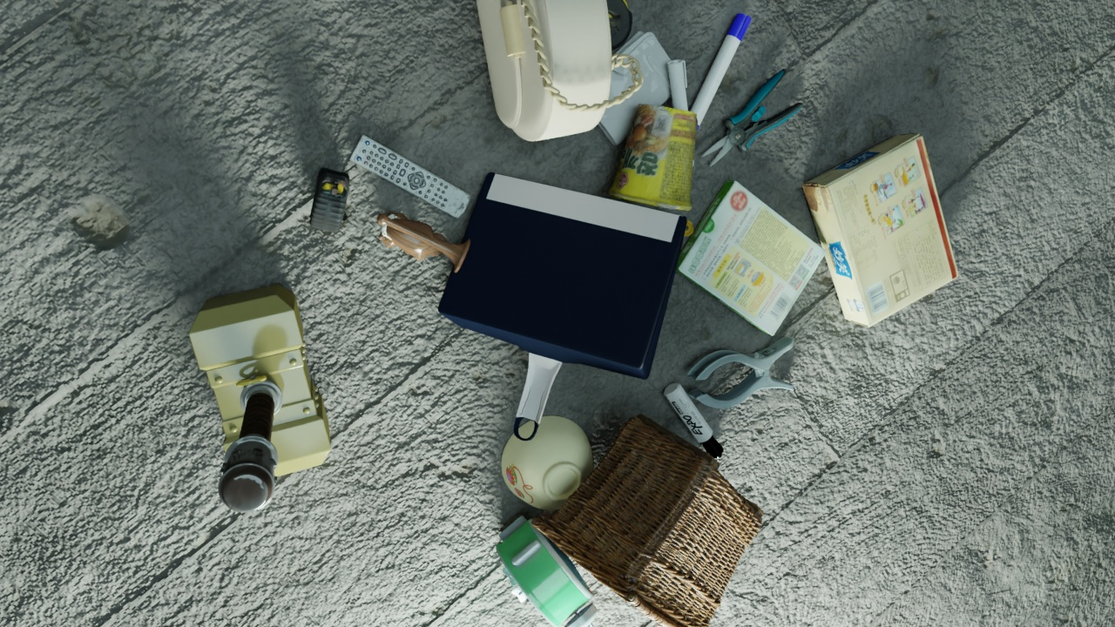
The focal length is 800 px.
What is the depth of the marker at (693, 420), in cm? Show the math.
Edges: (668, 384), (720, 457)
Real span across the view ≈ 11.7 cm
Apparent span = √((720 − 668)² + (457 − 384)²) = 90 px
Distance = focal length × real span ÷ apparent span = 800 × 11.7 ÷ 90 = 104.0 cm
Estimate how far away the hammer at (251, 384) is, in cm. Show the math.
Edges: (222, 295), (262, 507)
Real span across the view ≈ 19.9 cm
Apparent span = √((262 − 222)² + (507 − 295)²) = 216 px
Distance = focal length × real span ÷ apparent span = 800 × 19.9 ÷ 216 = 73.7 cm
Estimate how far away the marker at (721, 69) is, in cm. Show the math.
Edges: (746, 14), (695, 118)
Real span across the view ≈ 13.8 cm
Apparent span = √((746 − 695)² + (118 − 14)²) = 116 px
Distance = focal length × real span ÷ apparent span = 800 × 13.8 ÷ 116 = 95.2 cm
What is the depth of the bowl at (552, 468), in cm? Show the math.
Edges: (546, 415), (546, 510)
Real span across the view ≈ 11.6 cm
Apparent span = 510 − 415 = 95 px
Distance = focal length × real span ÷ apparent span = 800 × 11.6 ÷ 95 = 97.7 cm
